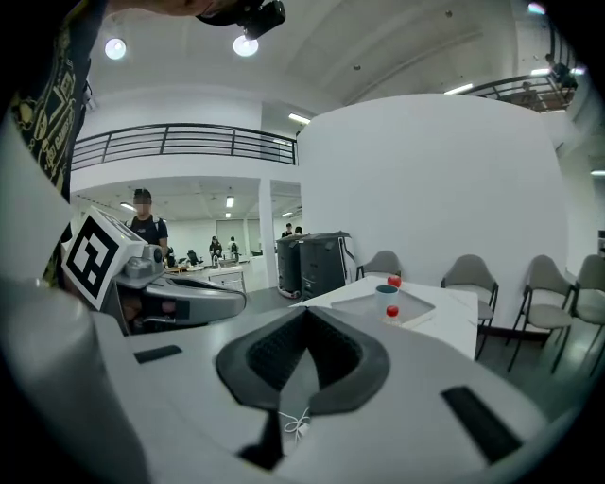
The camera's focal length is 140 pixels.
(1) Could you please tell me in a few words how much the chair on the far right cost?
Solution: Sorry, the photo can't show that.
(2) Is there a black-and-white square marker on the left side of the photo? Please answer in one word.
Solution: Yes
(3) I'd like the distance from the camera to the surface at (289, 251). Report lengths in m. Digits only.
Solution: 2.34
(4) Pick the nearer of the surface at (267, 161) and the cup at (387, 294).
Solution: cup at (387, 294)
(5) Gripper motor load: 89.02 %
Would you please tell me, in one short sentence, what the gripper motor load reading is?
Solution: The gripper motor load is 89.02 %.
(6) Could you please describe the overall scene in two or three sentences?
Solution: This is a wide, fisheye view of a large indoor space with white walls, a railed upper level and ceiling lights. A gripper fills the foreground, with a white table holding a tray and a few small items beyond it. Grey chairs stand along a curved white wall, and several people can be seen in the background.
(7) Of the surface at (419, 170) and the surface at (337, 120), is the latter farther from the camera?
Solution: yep
